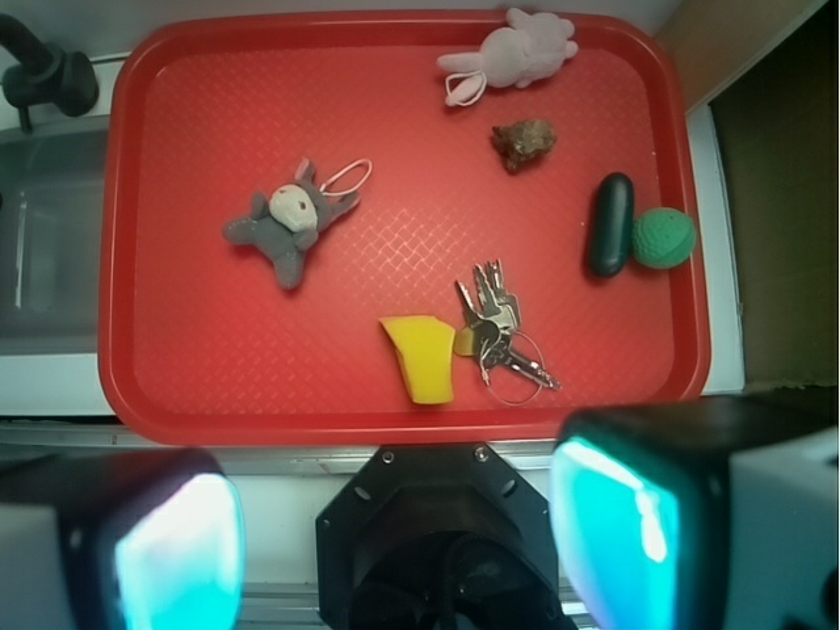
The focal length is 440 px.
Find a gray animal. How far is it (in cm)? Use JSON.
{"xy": [290, 221], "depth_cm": 25.8}
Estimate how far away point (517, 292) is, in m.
0.295
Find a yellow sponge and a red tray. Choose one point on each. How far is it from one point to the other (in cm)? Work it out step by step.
Yellow sponge: at (420, 358), depth ≈ 27.3 cm
Red tray: at (395, 420), depth ≈ 27.8 cm
Offset in the image plane ≈ 4.3 cm
Depth offset = 27.8 − 27.3 = 0.5 cm
Straight-line distance = √(offset in the image plane² + depth offset²) = √(4.3² + 0.5²) = 4.3 cm
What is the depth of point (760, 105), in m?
0.266
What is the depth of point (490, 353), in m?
0.287
